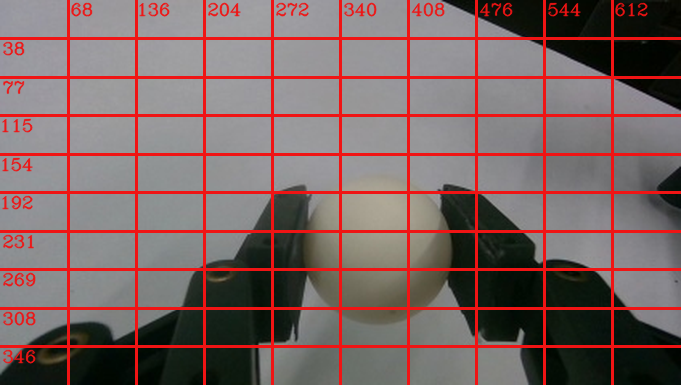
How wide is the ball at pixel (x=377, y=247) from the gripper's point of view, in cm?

Close to 3.3 cm.

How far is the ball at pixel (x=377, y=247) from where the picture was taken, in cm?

7.0 cm, roughly.

